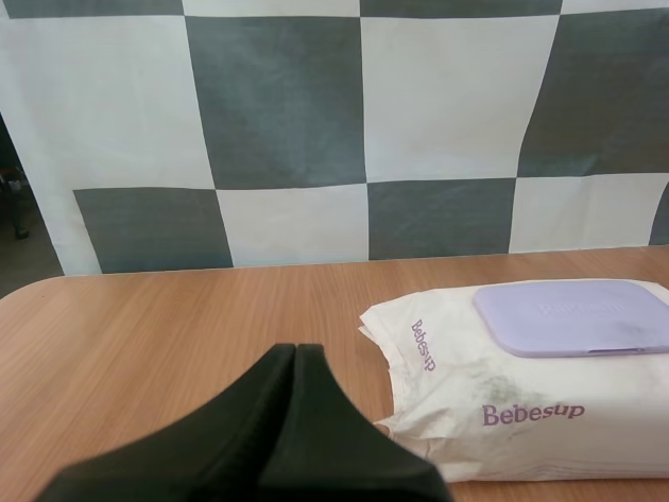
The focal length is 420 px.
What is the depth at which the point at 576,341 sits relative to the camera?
0.711 feet

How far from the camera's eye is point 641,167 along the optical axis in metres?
0.404

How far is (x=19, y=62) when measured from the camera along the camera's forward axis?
37.6 centimetres

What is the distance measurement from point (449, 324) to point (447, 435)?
69 millimetres

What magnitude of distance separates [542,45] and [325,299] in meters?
0.287

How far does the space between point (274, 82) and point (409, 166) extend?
153mm

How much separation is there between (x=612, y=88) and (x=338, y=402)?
15.58 inches

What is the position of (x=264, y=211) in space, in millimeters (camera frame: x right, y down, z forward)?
(-73, -41, 436)

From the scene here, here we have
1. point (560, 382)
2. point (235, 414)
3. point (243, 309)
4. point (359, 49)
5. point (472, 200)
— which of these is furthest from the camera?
point (472, 200)

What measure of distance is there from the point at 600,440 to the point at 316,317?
0.763ft

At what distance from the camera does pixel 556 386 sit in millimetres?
199

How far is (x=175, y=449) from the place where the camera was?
6.1 centimetres

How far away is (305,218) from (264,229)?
0.046 metres

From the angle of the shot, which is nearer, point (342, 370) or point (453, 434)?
point (453, 434)

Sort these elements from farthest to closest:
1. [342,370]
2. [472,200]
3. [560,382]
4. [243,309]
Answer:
[472,200]
[243,309]
[342,370]
[560,382]

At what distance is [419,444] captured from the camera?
208 millimetres

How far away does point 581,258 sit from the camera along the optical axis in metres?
0.433

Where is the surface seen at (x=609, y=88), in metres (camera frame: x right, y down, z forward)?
(0.237, -0.141, 0.349)

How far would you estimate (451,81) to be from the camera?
0.360 m

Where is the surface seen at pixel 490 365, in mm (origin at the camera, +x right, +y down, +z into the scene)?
(81, 60, 213)

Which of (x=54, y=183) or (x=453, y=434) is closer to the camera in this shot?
(x=453, y=434)

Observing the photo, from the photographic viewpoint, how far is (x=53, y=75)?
37.9cm
